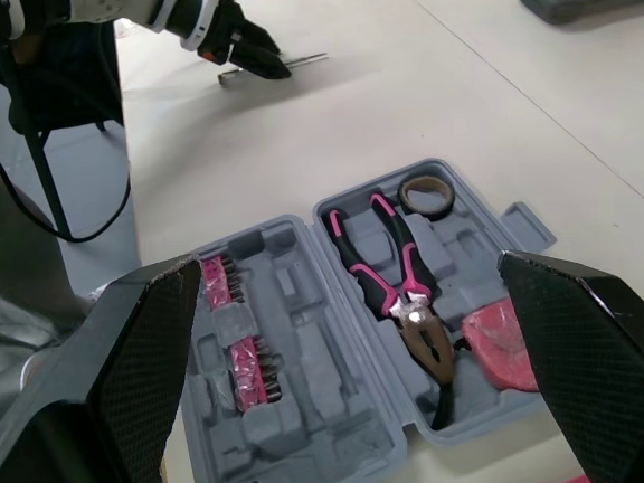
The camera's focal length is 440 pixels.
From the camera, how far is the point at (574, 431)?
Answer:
78 millimetres
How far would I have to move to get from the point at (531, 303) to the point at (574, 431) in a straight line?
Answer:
24 millimetres
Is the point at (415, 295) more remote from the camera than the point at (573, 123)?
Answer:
no
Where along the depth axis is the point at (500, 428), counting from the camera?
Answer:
254 millimetres
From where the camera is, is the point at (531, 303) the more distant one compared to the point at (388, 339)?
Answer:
no
